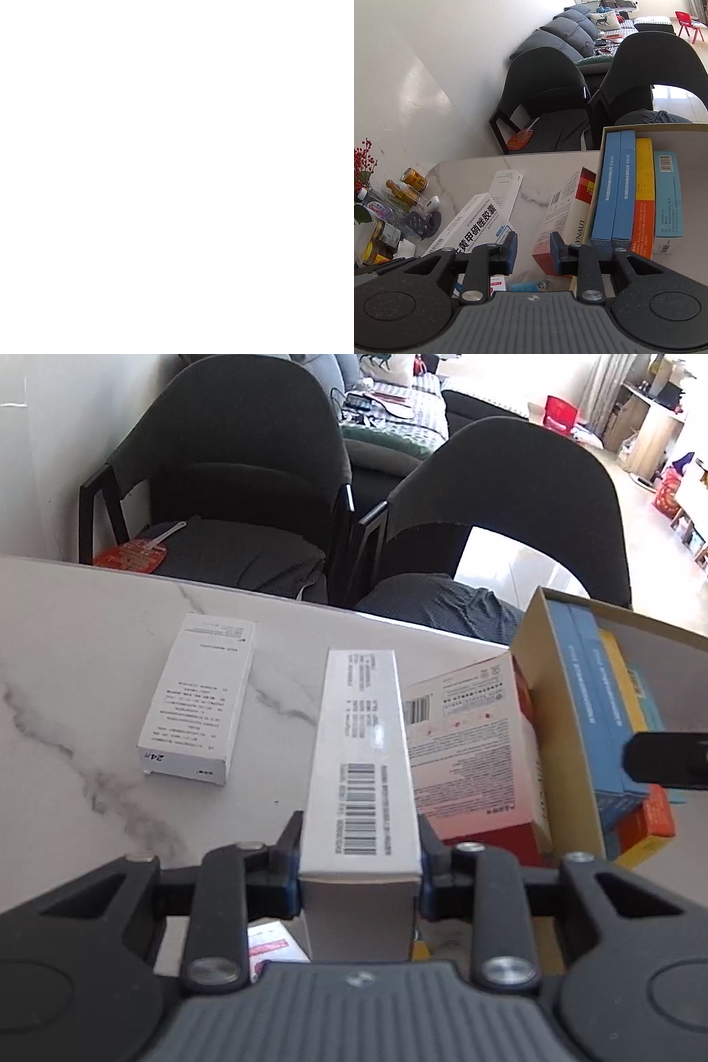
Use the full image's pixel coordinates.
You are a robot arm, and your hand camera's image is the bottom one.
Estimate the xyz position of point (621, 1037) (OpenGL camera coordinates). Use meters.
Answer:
(0.031, -0.038, -0.043)

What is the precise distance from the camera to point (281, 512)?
1.08 metres

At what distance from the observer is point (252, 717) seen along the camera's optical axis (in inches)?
15.01

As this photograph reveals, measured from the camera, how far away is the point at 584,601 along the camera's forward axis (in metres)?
0.37

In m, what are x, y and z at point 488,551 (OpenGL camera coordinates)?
(0.567, 0.661, -2.005)

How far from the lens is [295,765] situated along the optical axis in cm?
36.1

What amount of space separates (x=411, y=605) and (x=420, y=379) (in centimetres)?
239.7

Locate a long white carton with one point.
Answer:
(363,763)

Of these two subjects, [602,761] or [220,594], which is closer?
[602,761]

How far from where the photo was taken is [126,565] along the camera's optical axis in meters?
0.91

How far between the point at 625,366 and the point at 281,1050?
16.891 ft

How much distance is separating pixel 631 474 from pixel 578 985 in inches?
181.79

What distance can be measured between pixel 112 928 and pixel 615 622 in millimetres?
420

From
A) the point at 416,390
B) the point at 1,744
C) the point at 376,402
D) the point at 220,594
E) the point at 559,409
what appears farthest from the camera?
the point at 559,409

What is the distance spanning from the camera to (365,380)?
7.118 feet

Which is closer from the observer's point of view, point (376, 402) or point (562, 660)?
point (562, 660)

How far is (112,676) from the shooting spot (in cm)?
37.9

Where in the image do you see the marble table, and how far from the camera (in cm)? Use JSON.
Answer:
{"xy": [20, 669], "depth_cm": 36.4}

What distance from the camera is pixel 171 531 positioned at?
1.02m
